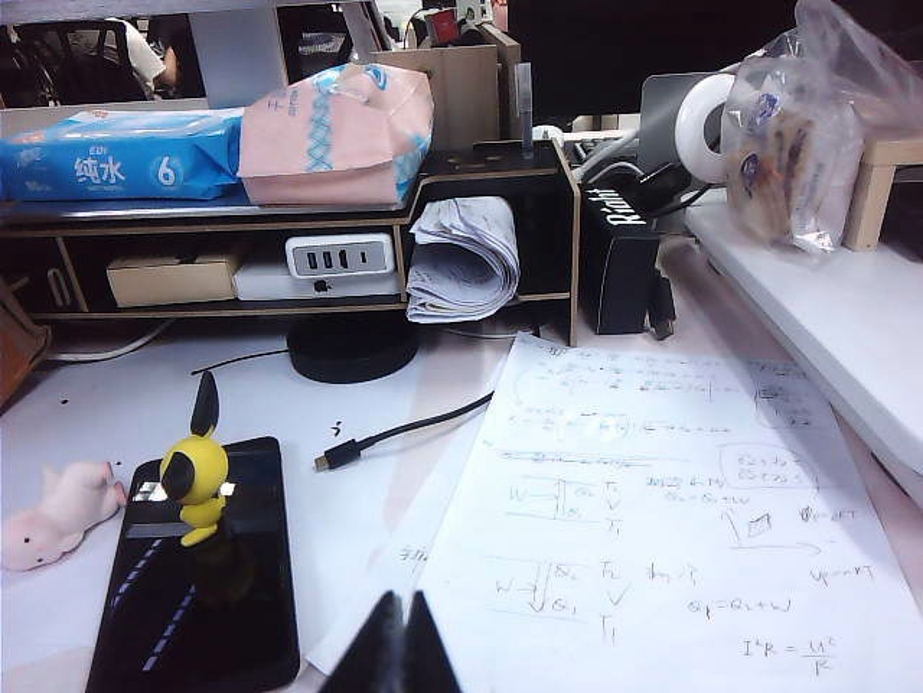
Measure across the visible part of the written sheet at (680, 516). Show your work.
True size ≈ 20.9 cm
Opposite edges: (446, 516), (866, 516)
Apparent size = 866 - 446 = 420 px
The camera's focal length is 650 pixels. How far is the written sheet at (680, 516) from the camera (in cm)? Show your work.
Distance from the camera = focal length * true size / apparent size = 650 * 20.9 / 420 = 32.3 cm
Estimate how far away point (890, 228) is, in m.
0.510
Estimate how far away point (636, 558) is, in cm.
31.0
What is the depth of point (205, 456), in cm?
30.3
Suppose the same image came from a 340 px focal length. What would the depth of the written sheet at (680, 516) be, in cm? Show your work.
Distance from the camera = focal length * true size / apparent size = 340 * 20.9 / 420 = 16.9 cm
